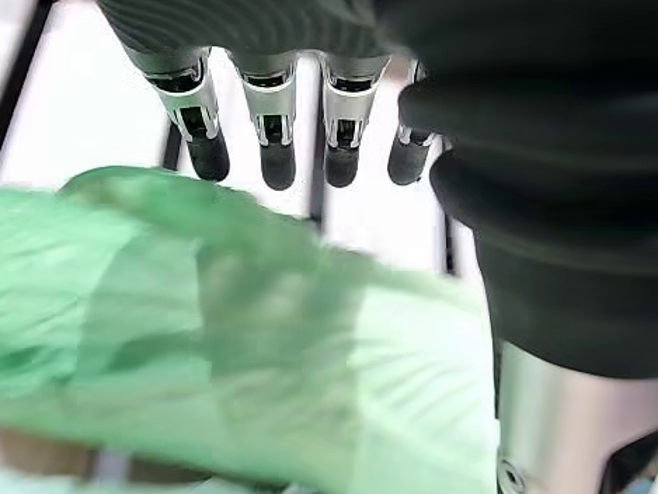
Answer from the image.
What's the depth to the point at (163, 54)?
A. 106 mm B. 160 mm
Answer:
A
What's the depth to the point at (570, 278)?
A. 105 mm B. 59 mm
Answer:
B
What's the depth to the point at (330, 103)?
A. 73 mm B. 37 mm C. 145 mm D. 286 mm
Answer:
C
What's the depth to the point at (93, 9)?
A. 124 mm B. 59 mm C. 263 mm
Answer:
C
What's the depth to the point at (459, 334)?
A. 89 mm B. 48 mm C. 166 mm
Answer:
C
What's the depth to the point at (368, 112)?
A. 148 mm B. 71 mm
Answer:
A
